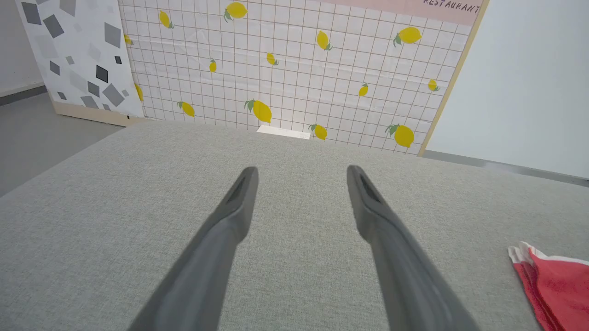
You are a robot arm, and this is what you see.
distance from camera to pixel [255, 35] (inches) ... 29.1
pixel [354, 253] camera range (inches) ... 8.5
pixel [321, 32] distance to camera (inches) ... 27.8
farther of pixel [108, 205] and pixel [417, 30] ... pixel [417, 30]
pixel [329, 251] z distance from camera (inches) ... 8.4
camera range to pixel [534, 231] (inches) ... 10.7
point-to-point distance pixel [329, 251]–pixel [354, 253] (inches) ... 1.0
